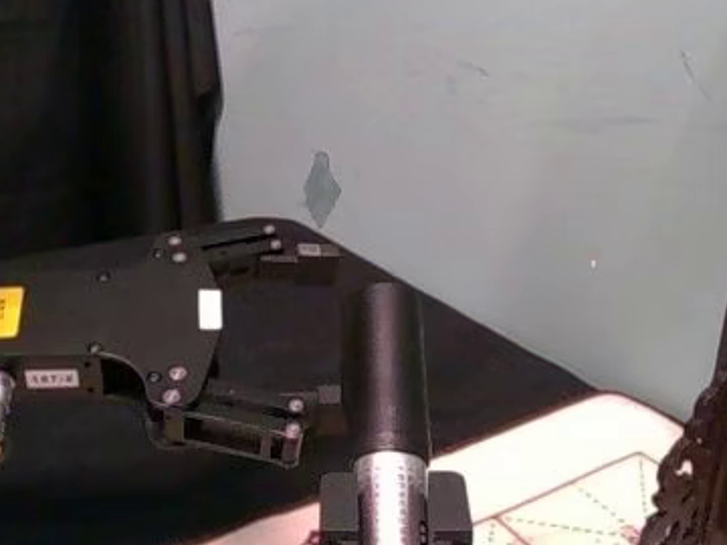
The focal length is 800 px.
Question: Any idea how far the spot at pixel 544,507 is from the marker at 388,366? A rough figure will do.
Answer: 25 centimetres

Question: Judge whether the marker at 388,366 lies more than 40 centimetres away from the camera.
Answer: no

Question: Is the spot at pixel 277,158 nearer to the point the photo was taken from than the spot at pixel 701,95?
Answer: no

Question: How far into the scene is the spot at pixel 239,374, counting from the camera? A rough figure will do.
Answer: 51 centimetres

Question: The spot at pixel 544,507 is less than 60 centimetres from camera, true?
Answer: yes

